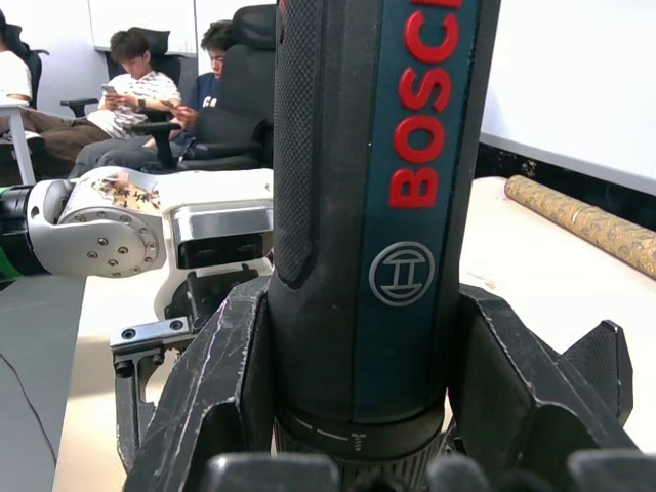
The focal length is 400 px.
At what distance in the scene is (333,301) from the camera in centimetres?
6.7

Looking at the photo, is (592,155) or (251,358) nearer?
(251,358)

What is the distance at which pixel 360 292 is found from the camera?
6.6cm

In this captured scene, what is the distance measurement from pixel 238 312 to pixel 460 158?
0.046 metres

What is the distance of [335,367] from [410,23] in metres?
0.056

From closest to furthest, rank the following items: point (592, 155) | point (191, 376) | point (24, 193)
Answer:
point (191, 376), point (24, 193), point (592, 155)

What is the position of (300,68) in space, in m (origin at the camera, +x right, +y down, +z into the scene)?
(-0.004, -0.026, 0.061)

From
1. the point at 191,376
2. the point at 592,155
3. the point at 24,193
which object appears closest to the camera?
the point at 191,376

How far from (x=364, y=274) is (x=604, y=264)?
569 millimetres

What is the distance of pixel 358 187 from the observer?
6.2cm

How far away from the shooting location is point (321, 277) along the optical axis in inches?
2.61

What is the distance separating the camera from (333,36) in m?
0.058

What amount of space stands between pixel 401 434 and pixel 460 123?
0.187 feet

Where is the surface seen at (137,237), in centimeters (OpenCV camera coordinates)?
(-11.2, -0.2, 23.3)

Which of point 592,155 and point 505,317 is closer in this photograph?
point 505,317

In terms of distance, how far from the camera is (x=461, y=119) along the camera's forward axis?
63 mm

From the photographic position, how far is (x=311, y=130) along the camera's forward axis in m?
0.062

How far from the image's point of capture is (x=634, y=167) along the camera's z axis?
2.724ft

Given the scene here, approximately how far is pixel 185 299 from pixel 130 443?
0.074 m

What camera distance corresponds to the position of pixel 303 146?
63mm

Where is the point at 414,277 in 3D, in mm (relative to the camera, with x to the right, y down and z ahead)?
(14, 6, 67)

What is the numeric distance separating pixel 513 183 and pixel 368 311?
0.774 m

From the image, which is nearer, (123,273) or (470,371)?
(470,371)
